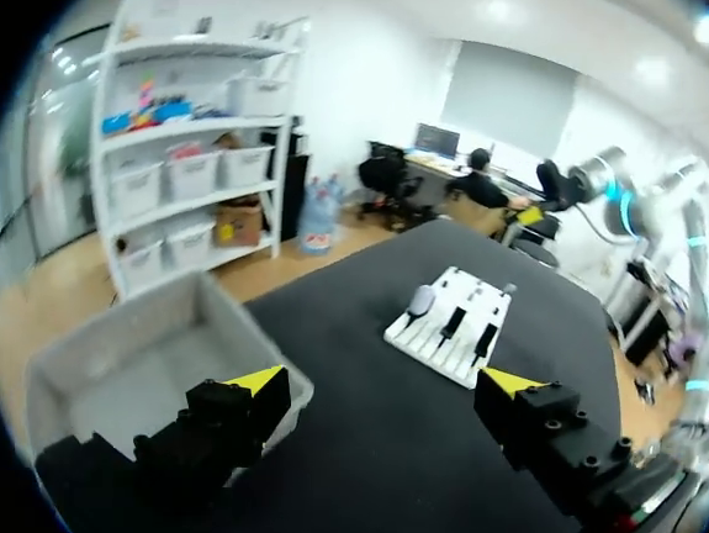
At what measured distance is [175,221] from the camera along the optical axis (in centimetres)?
133.3

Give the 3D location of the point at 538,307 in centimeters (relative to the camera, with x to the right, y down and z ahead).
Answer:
(42.8, 9.5, 49.3)

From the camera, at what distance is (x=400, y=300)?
46.0 centimetres

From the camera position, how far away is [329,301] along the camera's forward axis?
429 millimetres

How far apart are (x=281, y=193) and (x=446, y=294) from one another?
66.12 inches

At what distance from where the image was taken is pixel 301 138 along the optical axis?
1842 mm

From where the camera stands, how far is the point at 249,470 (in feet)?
0.596

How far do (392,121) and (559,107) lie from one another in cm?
196.6

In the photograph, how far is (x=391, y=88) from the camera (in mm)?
2363

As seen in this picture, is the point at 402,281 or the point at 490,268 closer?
the point at 402,281

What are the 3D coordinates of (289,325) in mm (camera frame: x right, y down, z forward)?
(-98, 86, 370)

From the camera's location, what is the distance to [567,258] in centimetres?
223.8

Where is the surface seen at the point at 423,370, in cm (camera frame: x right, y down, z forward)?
(9.3, 14.3, 32.7)

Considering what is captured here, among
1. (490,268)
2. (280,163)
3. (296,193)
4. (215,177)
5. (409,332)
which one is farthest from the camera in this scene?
(296,193)

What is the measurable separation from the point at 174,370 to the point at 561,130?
131.10 inches

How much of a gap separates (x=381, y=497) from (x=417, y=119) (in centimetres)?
356.7

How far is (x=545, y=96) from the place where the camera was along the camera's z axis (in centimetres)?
180.4

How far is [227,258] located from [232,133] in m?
0.825

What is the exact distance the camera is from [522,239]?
1468 millimetres

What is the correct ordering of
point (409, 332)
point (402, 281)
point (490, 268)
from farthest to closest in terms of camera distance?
point (490, 268) → point (402, 281) → point (409, 332)

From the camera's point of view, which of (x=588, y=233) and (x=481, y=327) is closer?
(x=481, y=327)

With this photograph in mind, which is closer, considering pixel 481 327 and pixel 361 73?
pixel 481 327

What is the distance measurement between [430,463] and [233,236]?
1678 mm
